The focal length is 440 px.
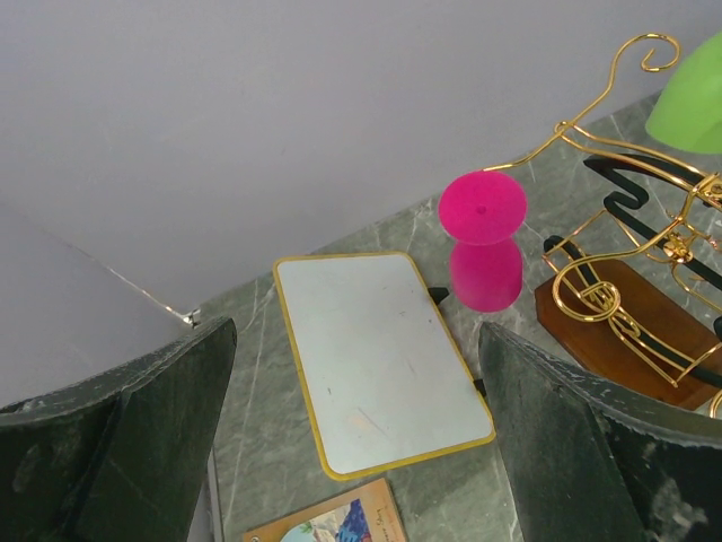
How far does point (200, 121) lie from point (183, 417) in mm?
498

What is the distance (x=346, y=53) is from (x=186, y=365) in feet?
1.647

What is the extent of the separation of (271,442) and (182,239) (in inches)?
12.68

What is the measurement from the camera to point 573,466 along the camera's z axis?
0.274 feet

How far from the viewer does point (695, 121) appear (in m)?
0.422

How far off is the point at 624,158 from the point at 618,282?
274 millimetres

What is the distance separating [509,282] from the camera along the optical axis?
464mm

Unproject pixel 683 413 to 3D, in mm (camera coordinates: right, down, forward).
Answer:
(56, 24, 76)

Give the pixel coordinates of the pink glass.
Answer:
(483, 242)

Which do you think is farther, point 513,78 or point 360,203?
point 360,203

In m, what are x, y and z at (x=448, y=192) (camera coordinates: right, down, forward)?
(0.080, -0.073, 0.399)

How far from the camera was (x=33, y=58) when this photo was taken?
426 mm

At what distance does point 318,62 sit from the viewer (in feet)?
1.700

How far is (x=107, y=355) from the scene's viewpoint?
56.8cm

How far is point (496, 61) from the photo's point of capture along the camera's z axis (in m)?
0.590

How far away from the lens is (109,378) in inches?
3.57

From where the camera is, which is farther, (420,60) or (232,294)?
(232,294)

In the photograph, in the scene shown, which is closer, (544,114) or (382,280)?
(382,280)
